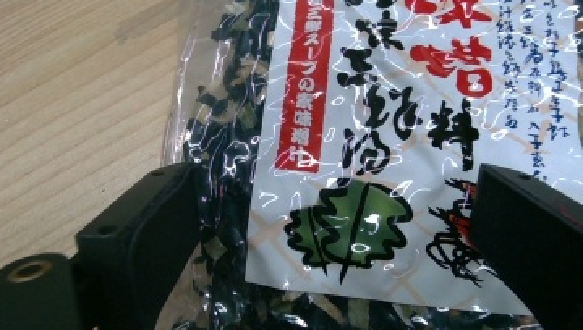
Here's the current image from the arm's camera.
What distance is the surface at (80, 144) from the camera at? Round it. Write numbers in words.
thirteen centimetres
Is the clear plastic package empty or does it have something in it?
It has something in it
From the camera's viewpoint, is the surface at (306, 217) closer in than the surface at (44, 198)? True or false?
true
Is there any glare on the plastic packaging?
Yes, the shiny plastic shows bright reflections in many places.
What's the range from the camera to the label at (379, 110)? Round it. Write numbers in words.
ten centimetres
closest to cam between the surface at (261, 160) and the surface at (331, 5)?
the surface at (261, 160)
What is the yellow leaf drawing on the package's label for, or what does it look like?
The leaf drawing is green rather than yellow, with dark outlines and wavy edges.
